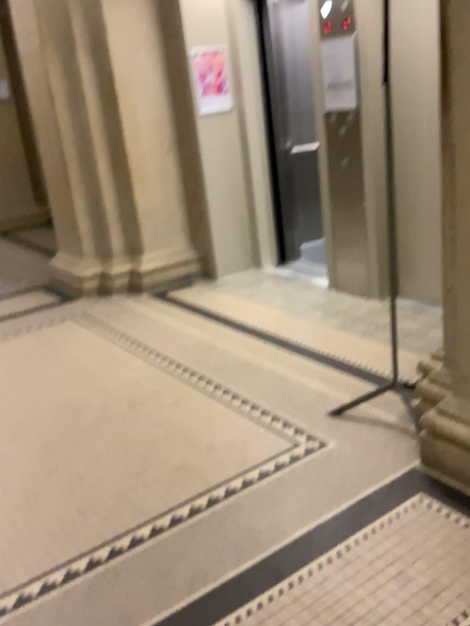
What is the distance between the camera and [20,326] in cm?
435

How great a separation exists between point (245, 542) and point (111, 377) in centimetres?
153

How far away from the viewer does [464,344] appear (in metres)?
2.44

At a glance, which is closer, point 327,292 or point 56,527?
point 56,527

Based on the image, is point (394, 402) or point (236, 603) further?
point (394, 402)

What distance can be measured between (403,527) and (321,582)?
14.3 inches

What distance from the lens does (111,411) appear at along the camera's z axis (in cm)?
312

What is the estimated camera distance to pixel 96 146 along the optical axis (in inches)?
193

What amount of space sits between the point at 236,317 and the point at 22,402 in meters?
1.40

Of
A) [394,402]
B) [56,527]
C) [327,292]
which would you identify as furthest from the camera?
[327,292]

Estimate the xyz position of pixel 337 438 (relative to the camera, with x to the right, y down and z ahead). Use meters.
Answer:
(0.42, 0.51, 2.68)

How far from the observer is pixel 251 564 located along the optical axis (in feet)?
6.81

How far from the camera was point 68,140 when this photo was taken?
196 inches

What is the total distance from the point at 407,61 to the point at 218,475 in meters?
2.73

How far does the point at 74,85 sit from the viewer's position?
4890 mm

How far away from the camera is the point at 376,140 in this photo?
3.90m

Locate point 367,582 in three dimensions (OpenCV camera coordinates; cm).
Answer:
(39, 79, 194)

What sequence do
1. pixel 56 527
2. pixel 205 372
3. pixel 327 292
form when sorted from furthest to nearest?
pixel 327 292 → pixel 205 372 → pixel 56 527

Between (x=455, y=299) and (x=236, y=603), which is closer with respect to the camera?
(x=236, y=603)

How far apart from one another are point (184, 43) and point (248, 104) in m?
0.65

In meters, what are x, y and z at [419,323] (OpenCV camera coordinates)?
(1.00, 0.06, 3.56)

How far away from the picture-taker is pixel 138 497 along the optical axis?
97.2 inches

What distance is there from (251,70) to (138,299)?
1918 mm
